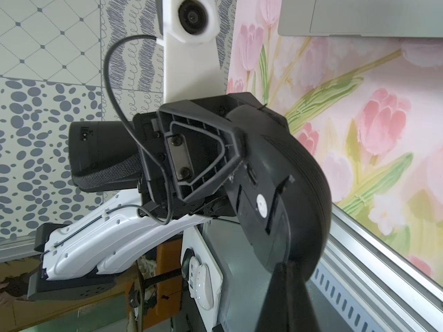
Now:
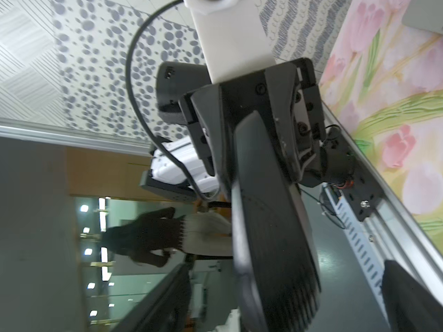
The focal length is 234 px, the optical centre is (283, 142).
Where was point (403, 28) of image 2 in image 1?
[281, 38]
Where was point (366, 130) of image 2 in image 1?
hidden
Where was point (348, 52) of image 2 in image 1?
[242, 72]
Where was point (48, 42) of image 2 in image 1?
out of view
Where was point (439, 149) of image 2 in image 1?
[338, 134]
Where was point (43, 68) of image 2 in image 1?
out of view
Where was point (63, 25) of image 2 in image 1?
out of view
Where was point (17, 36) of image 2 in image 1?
out of view
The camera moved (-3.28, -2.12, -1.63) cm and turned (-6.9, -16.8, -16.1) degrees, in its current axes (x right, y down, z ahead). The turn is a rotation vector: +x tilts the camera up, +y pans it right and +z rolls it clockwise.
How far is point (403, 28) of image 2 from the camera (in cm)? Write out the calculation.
Match in image 1: (281, 38)
Lens distortion: small, but non-square pixels can throw off triangulation
Depth by eye ≈ 39.3 cm
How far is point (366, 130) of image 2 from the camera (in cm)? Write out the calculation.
Match in image 1: hidden, so can't triangulate
Depth by eye ≈ 44.3 cm
